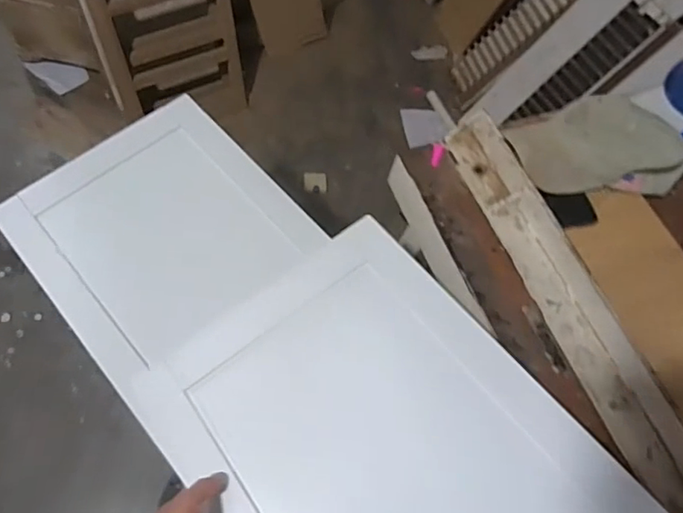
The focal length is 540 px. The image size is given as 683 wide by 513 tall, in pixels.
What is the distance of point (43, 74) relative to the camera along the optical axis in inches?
68.89

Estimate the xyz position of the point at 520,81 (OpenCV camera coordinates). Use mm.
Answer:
(570, -562, 1749)

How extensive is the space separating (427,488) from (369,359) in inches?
5.99

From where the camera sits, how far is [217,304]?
80.5 centimetres

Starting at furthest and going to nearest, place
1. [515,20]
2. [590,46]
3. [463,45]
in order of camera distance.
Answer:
[463,45] → [515,20] → [590,46]

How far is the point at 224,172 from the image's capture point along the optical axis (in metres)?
0.917

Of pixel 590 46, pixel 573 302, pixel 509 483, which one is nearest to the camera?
pixel 509 483

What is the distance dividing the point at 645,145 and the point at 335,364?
56.7cm

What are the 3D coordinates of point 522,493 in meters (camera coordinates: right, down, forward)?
(0.190, 0.249, 0.612)

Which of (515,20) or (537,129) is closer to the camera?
(537,129)

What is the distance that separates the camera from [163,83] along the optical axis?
1715mm

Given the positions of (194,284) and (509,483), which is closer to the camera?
(509,483)

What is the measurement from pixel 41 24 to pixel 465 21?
148.9cm

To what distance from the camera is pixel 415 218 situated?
33.36 inches

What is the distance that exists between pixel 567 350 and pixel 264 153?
4.236 feet

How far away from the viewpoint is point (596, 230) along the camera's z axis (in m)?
0.824

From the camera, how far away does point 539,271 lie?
2.532ft

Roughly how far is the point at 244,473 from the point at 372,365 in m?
0.192

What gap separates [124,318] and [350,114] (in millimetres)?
1251

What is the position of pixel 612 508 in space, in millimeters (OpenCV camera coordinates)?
(274, 255, 596)

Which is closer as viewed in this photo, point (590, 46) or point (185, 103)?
point (185, 103)

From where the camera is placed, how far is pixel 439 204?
31.88 inches

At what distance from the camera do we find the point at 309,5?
1.788 metres
